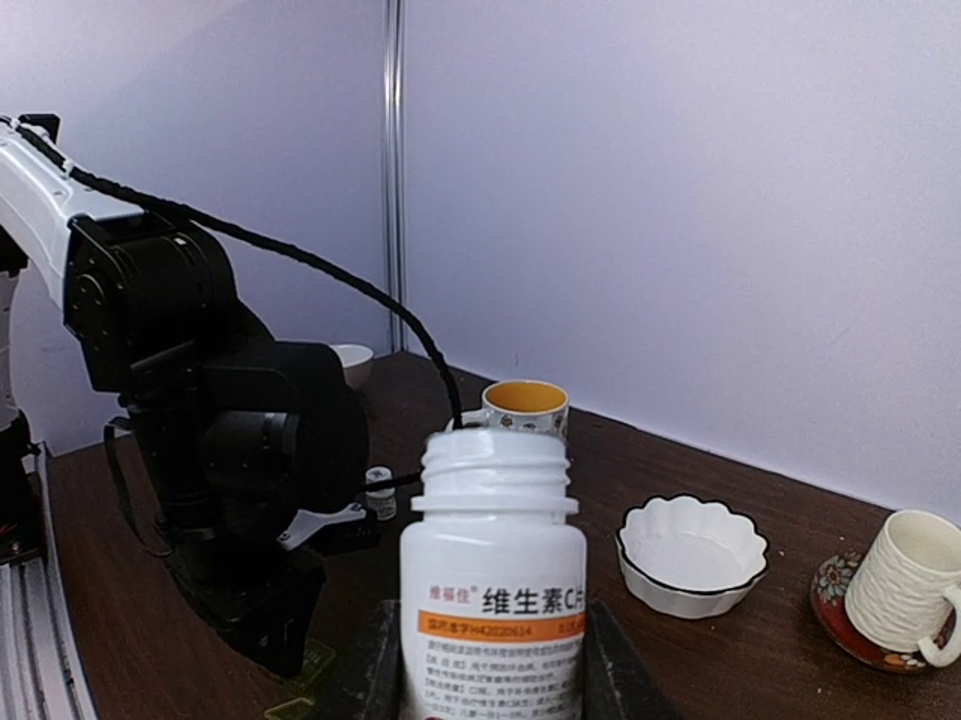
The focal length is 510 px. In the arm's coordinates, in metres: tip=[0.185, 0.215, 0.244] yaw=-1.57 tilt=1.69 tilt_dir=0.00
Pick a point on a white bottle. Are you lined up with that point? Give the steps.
White bottle: pixel (491, 563)
Spot straight below the gripper: (495, 629)
Offset right in the picture ≈ -0.001 m
Offset up in the picture ≈ -0.010 m (measured parallel to the ground, though from here the point appears above the landing spot)
Picture right, in the arm's axes = (cos(yaw), sin(yaw)) = (cos(-1.57), sin(-1.57)) = (0.001, -1.000)
Picture up, in the arm's axes = (-sin(yaw), cos(yaw)) = (1.000, 0.001)
Move = offset right · picture right + offset up · picture up = -0.001 · (0.001, -1.000) + (-0.010) · (1.000, 0.001) = (-0.010, 0.001) m
Target = tip + move = (0.185, 0.215) + (-0.010, 0.001) = (0.175, 0.216) m
Distance to move = √((-0.010)² + 0.001²) = 0.010 m
Lined up (within 0.02 m)? 0.010 < 0.02, so yes
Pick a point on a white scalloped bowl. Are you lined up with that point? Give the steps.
White scalloped bowl: pixel (692, 555)
Spot straight below the gripper: (495, 629)
Offset right in the picture ≈ 0.187 m
Offset up in the picture ≈ 0.280 m
Picture right, in the arm's axes = (cos(yaw), sin(yaw)) = (cos(-1.57), sin(-1.57)) = (0.001, -1.000)
Picture up, in the arm's axes = (-sin(yaw), cos(yaw)) = (1.000, 0.001)
Move = offset right · picture right + offset up · picture up = 0.187 · (0.001, -1.000) + 0.280 · (1.000, 0.001) = (0.280, -0.187) m
Target = tip + move = (0.185, 0.215) + (0.280, -0.187) = (0.465, 0.028) m
Distance to move = √(0.280² + (-0.187)²) = 0.337 m
Lined up (within 0.02 m)? 0.337 ≥ 0.02, so no
